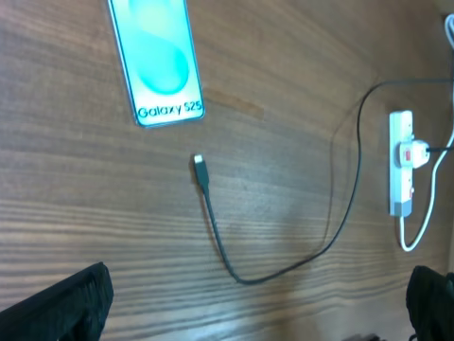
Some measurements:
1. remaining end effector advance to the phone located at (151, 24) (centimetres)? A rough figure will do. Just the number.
23
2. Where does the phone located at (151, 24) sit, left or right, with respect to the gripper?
left
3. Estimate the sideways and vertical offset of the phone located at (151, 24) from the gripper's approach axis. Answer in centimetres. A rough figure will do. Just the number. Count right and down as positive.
[-10, -7]
